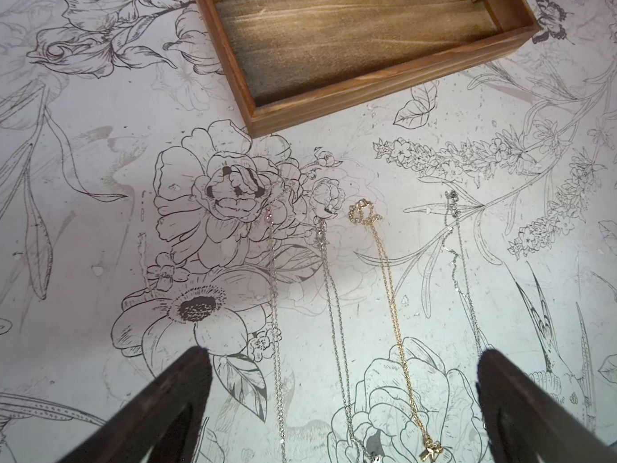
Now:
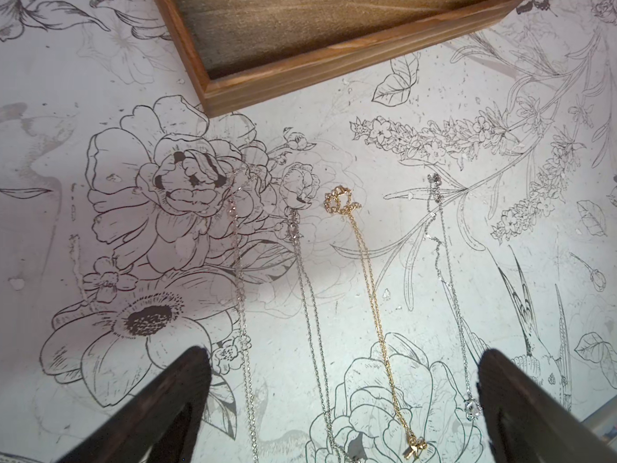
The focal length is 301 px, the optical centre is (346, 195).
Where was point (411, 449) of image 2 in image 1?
[428, 452]
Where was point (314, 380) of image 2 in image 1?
[336, 375]
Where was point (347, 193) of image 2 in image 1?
[369, 206]
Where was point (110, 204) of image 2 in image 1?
[171, 208]
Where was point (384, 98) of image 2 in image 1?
[404, 121]
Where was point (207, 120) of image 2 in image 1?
[251, 140]
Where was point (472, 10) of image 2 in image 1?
[487, 42]
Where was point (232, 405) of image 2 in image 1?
[263, 390]
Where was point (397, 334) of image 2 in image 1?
[415, 339]
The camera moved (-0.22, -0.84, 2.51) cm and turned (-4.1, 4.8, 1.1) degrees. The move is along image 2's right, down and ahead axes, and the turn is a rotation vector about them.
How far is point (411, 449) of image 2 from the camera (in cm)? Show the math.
Match in image 1: (428, 452)
Lens distortion: small, but non-square pixels can throw off triangulation
Depth: about 21.3 cm
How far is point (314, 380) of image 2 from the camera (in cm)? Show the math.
Match in image 1: (336, 375)
Lens distortion: small, but non-square pixels can throw off triangulation
Depth: about 19.9 cm
